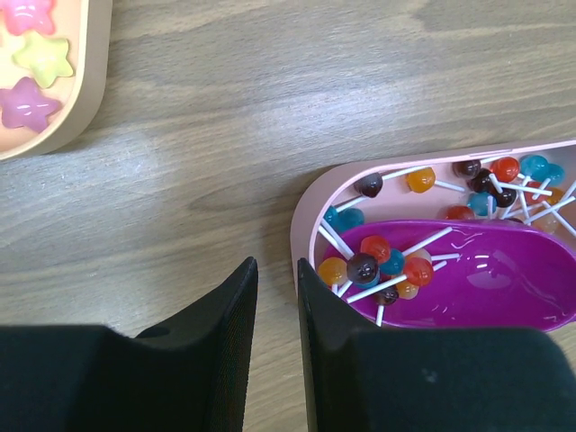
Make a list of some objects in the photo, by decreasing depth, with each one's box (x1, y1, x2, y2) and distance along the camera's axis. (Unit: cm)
- lollipop: [520, 155, 549, 179], 21.2 cm
- lollipop: [446, 205, 475, 220], 21.0 cm
- lollipop: [468, 193, 496, 216], 20.7 cm
- pink plastic bin: [291, 140, 576, 281], 20.6 cm
- lollipop: [490, 157, 520, 183], 20.6 cm
- lollipop: [467, 168, 492, 194], 20.3 cm
- lollipop: [452, 159, 482, 180], 19.9 cm
- lollipop: [406, 167, 464, 194], 19.2 cm
- lollipop: [337, 208, 364, 232], 18.5 cm
- lollipop: [354, 173, 383, 198], 18.4 cm
- purple plastic scoop: [342, 220, 576, 330], 18.0 cm
- lollipop: [395, 280, 419, 300], 17.6 cm
- lollipop: [360, 236, 391, 265], 17.5 cm
- lollipop: [380, 248, 405, 275], 17.5 cm
- lollipop: [404, 256, 434, 286], 17.2 cm
- lollipop: [346, 253, 380, 289], 16.4 cm
- purple star: [0, 77, 61, 133], 14.3 cm
- yellow star: [13, 32, 74, 88], 14.3 cm

